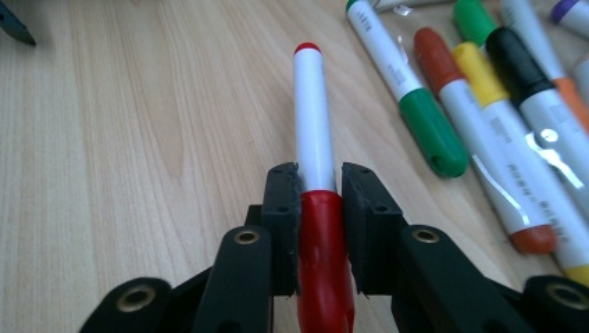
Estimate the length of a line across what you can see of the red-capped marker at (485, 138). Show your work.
Real span ≈ 13.1 cm
Edge pixels: (428, 28), (546, 253)
Span in the image = √((546 − 428)² + (253 − 28)²) = 254 px
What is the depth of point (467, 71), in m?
0.164
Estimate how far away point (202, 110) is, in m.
0.161
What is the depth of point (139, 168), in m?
0.142
